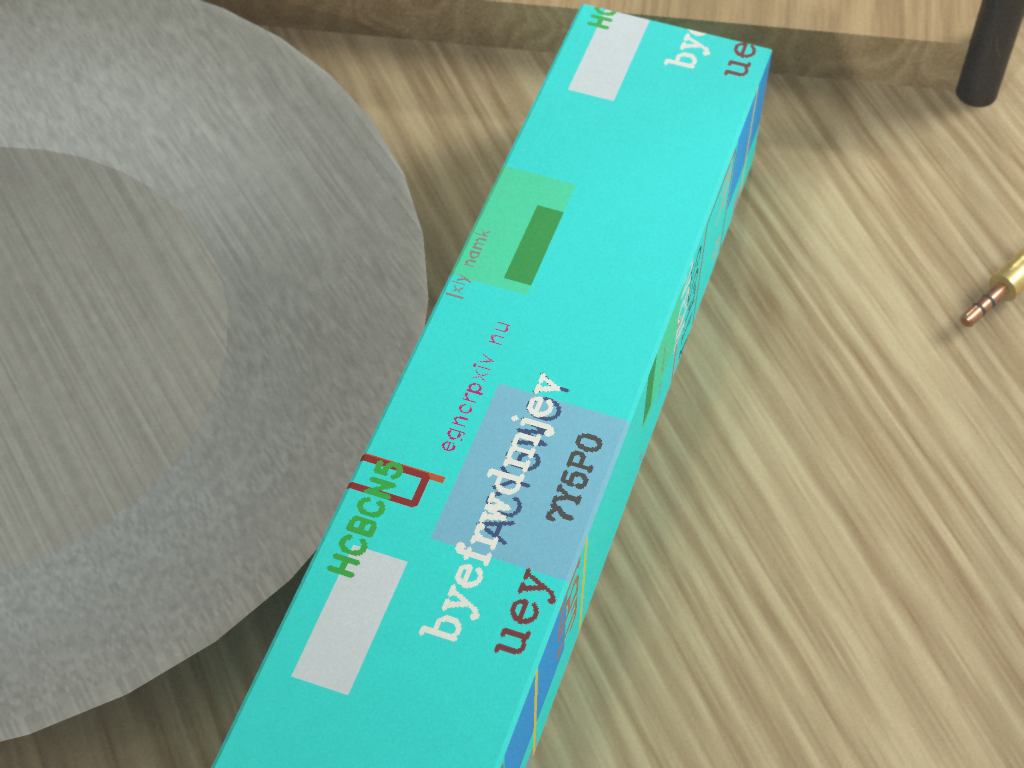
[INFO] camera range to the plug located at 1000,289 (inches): 15
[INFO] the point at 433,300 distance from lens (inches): 15
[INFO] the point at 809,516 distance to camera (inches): 14
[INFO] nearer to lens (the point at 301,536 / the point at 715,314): point at 301,536
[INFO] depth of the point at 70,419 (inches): 14
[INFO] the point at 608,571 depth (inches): 13
